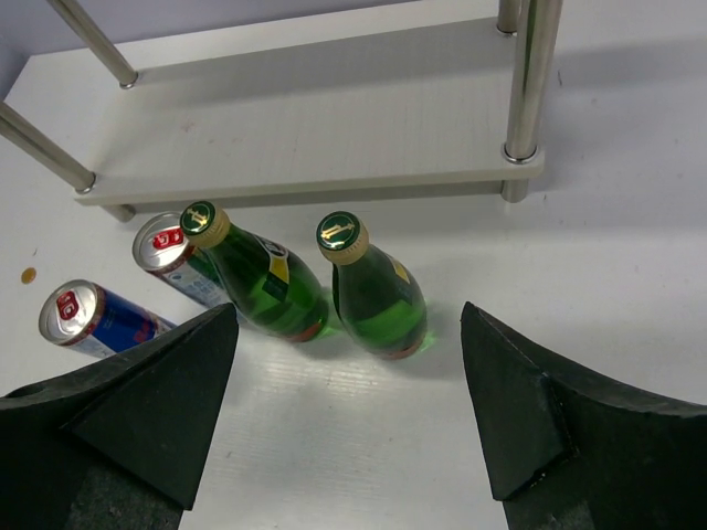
Tell which is farther away: the point at column 25, row 184 or the point at column 650, row 468.
Answer: point at column 25, row 184
is the point at column 171, row 256 further away than 74 cm from cam
Reply YES or NO.
Answer: NO.
Can you tell how far the point at column 148, row 32 is from the camera in centimetres? Number only.
Answer: 69.6
Compute the norm of the vector from the point at column 44, row 449 to the point at column 166, row 169. Answer in centimetres. Number only.
Answer: 45.4
Depth check: is the point at column 166, row 169 in front of the point at column 44, row 449 from the camera's point of view? Reply YES or NO.
Answer: NO.
Find the depth of the point at column 255, row 284. Answer in centimetres. Number only.
Answer: 30.9
Not the pixel distance, the real one: how far is the point at column 148, row 32 from the point at column 25, row 184 in centimetres? Number only.
Answer: 30.6
